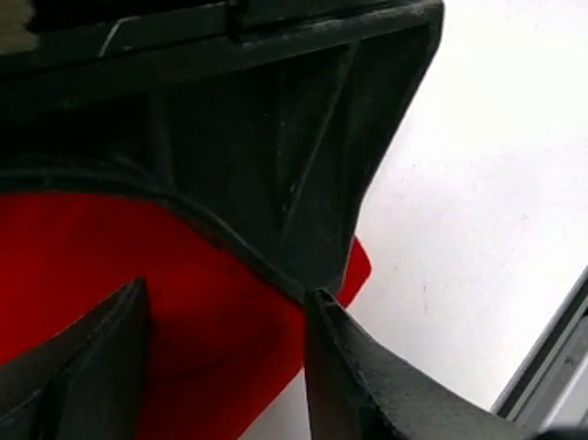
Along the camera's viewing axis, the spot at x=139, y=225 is 17.3 centimetres out.
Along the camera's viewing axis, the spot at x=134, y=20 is 7.6 centimetres out.
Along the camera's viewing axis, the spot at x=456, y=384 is 20.6 centimetres out.
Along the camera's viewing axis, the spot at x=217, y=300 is 16.2 centimetres out.
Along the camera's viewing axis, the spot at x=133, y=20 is 7.6 centimetres out.
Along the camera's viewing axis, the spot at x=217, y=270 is 16.7 centimetres out.
